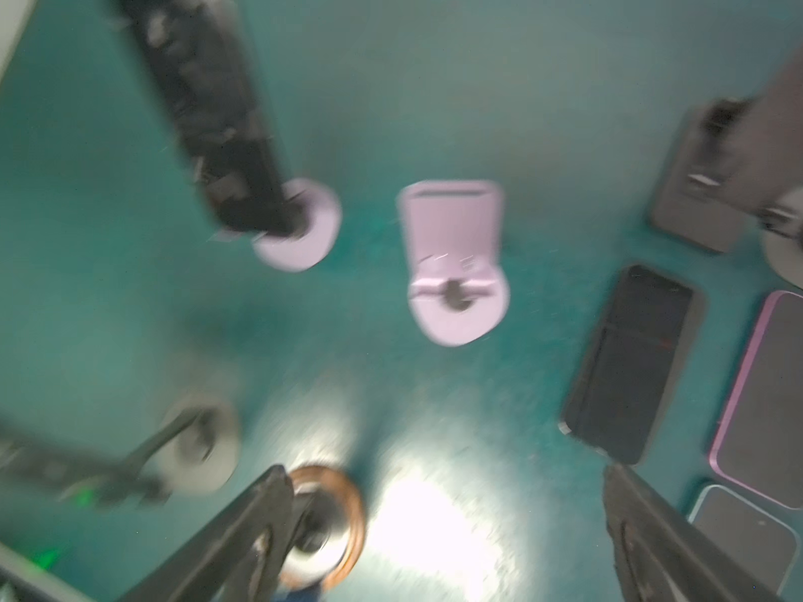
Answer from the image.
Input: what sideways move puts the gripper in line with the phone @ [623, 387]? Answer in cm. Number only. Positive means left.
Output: -16.0
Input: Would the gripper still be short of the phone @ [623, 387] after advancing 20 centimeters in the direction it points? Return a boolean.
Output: false
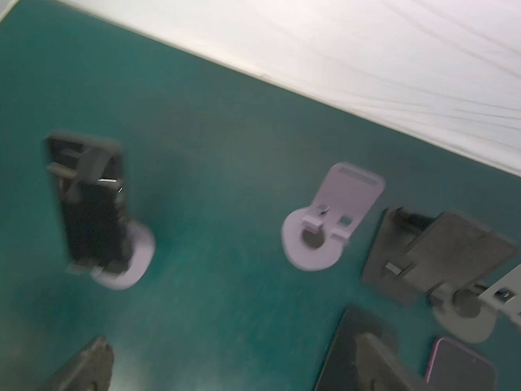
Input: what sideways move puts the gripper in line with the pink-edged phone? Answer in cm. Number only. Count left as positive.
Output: -29.5
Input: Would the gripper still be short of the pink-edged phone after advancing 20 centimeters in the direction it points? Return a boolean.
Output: false
